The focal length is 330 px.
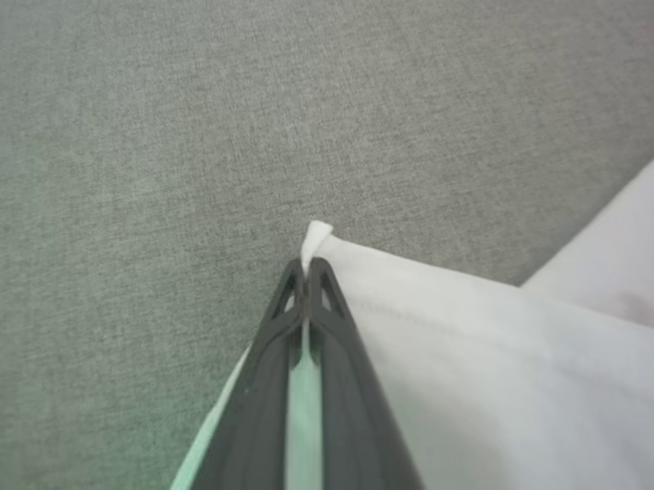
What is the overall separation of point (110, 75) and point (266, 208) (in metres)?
0.09

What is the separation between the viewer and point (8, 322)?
3.87 inches

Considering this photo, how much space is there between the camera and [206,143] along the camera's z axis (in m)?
0.12

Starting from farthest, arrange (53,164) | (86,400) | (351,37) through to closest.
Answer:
(351,37), (53,164), (86,400)

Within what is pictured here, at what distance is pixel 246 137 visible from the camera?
0.12m

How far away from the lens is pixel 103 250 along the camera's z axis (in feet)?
0.35

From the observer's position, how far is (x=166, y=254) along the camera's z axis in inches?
4.19

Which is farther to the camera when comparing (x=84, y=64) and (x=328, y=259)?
(x=84, y=64)

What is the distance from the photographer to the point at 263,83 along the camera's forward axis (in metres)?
0.13

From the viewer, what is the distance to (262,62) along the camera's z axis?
131 mm

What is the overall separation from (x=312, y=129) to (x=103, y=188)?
0.257ft

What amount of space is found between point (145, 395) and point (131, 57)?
0.13m

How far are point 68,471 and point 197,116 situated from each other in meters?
0.13

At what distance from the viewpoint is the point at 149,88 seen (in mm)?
126

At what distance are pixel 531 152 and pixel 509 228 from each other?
0.03m

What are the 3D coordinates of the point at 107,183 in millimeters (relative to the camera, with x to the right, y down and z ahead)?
(-79, -22, 113)

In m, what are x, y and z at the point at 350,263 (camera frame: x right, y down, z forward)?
(0.008, 0.006, 0.109)

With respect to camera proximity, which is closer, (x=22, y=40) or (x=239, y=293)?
(x=239, y=293)

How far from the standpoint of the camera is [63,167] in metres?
0.12

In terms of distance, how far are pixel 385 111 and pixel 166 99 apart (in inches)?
3.28

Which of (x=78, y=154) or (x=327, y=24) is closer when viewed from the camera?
(x=78, y=154)

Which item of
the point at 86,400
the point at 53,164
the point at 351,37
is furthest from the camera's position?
the point at 351,37

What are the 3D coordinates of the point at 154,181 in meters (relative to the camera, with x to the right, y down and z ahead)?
(-0.061, -0.023, 0.114)
